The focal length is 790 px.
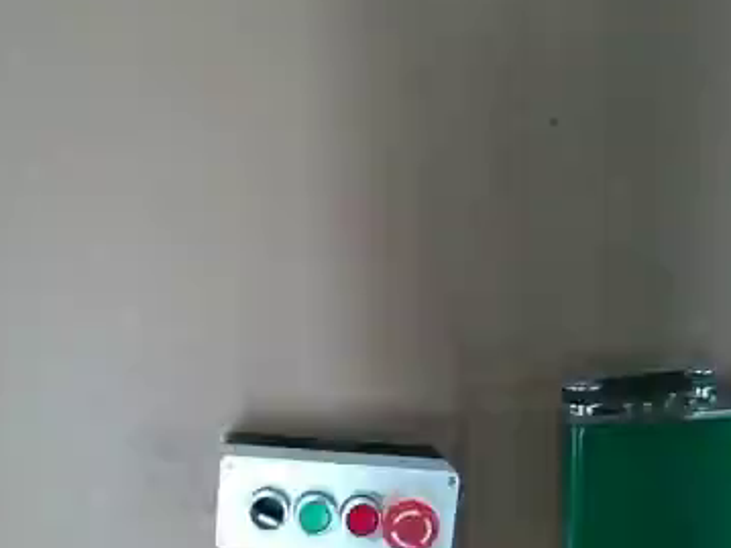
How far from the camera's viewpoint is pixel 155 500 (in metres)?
0.60

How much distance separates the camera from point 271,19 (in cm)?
59.2

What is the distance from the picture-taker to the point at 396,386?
617mm

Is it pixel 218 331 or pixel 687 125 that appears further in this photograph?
pixel 687 125

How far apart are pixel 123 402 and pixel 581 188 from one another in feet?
1.26

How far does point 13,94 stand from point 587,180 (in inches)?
16.98

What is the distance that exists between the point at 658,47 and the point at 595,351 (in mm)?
229

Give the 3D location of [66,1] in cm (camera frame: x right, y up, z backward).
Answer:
(-21.6, 19.6, -57.2)

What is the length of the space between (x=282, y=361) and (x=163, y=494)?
0.463 ft

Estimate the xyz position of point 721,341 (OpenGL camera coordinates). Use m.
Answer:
(0.277, -0.055, -0.651)

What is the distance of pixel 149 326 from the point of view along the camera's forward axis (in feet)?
1.93

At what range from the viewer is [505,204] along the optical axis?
24.50 inches

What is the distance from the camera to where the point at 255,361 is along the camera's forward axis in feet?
1.97

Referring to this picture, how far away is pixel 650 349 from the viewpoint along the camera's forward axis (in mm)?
643

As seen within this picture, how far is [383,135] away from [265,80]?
9.6 centimetres

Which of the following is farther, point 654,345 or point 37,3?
point 654,345

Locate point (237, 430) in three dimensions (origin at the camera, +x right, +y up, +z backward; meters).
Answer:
(-0.100, -0.122, -0.602)

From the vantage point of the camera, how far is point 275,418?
0.61 meters

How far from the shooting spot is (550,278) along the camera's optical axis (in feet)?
2.07

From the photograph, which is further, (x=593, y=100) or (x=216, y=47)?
(x=593, y=100)

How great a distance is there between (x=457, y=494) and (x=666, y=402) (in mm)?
170
